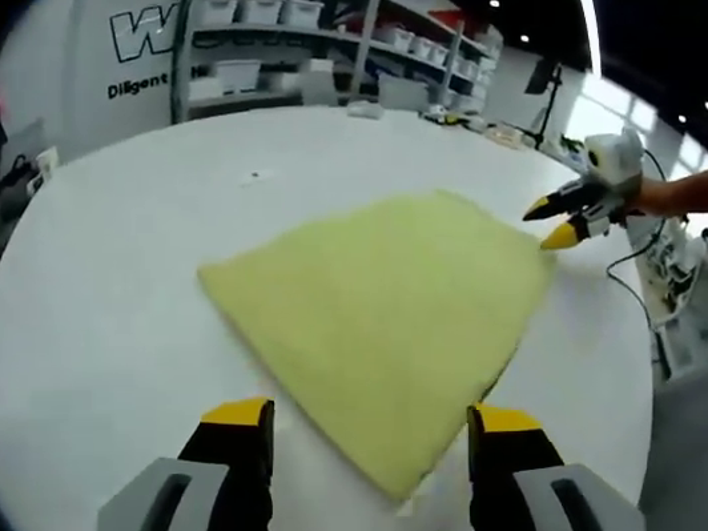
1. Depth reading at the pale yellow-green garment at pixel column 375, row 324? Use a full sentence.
From the lens, the pale yellow-green garment at pixel column 375, row 324 is about 19.8 centimeters away.
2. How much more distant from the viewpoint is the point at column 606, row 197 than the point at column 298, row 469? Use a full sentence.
Behind the point at column 298, row 469, at a greater camera distance, sits the point at column 606, row 197, by 12.3 centimeters.
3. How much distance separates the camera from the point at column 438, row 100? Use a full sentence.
In camera coordinates, the point at column 438, row 100 has a depth of 319.4 centimeters.
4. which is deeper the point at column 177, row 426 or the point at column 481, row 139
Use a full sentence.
Of the point at column 177, row 426 and the point at column 481, row 139, the more remote from the camera is the point at column 481, row 139.
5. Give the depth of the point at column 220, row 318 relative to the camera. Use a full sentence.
The point at column 220, row 318 is at a depth of 18.6 centimeters.
